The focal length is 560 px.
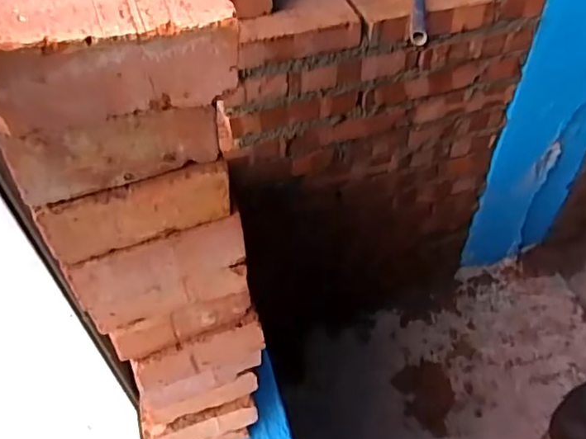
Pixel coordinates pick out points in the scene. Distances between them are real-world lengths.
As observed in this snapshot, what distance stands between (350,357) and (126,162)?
3.758ft

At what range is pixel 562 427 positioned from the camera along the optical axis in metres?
0.838

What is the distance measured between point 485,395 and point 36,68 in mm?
1300

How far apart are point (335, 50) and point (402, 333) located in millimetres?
820

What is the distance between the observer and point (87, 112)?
0.255 m

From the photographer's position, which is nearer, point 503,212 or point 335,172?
point 335,172

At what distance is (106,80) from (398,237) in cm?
109.8

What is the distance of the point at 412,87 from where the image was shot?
95.1cm

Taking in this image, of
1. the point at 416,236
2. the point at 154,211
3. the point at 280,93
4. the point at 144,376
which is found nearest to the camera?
the point at 154,211

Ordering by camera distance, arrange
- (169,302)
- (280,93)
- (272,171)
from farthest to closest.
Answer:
(272,171) → (280,93) → (169,302)

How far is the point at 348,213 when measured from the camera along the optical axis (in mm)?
1153

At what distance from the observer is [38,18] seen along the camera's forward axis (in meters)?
0.237

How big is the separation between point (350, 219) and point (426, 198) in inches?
7.12

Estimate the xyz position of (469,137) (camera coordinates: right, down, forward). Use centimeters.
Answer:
(35.5, -16.5, 110.3)

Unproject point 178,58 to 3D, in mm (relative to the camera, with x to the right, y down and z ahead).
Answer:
(-50, -72, 250)

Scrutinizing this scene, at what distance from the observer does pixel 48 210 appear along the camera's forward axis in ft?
0.957

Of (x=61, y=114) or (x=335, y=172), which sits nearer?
(x=61, y=114)

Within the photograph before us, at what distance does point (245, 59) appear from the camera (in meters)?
0.799

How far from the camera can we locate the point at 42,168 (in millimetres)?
276

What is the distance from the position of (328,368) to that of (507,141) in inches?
25.74

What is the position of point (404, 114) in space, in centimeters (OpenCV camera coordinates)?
(20.0, -18.9, 99.0)

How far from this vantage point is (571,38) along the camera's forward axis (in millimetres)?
1005

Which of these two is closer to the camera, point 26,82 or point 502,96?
point 26,82
